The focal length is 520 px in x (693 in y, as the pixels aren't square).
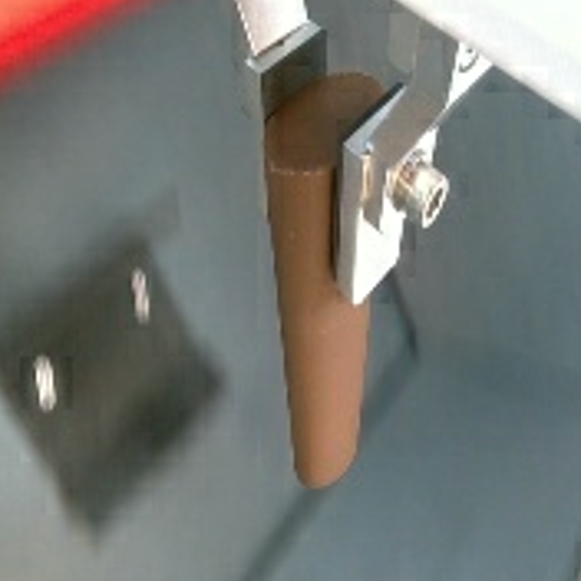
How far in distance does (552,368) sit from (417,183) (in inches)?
18.92

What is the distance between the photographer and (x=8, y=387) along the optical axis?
0.32m

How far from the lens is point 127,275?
14.22 inches

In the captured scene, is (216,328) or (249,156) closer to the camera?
(216,328)

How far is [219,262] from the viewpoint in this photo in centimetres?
41.3

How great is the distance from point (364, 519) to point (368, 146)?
37.3 centimetres

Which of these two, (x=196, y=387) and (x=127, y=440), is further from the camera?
(x=196, y=387)

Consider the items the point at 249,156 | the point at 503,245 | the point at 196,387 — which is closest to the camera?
the point at 196,387

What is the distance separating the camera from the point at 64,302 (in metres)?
0.34

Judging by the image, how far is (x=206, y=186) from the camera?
0.41m

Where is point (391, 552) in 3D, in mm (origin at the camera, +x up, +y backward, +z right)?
(-167, -425, 85)

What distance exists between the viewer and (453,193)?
48.8cm

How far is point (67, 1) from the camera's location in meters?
0.31

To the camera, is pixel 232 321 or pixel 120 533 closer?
pixel 120 533

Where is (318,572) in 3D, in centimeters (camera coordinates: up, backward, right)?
(-17.4, -41.3, 2.3)

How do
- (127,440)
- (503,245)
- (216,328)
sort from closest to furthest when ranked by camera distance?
(127,440) → (216,328) → (503,245)

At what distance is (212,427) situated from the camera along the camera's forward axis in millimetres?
401

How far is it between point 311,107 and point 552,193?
418 millimetres

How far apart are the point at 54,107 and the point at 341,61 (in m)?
0.25

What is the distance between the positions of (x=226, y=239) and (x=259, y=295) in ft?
0.15

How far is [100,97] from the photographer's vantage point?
1.203ft

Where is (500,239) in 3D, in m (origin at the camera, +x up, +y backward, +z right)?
(0.037, -0.493, 0.202)

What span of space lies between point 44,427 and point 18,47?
0.17 meters
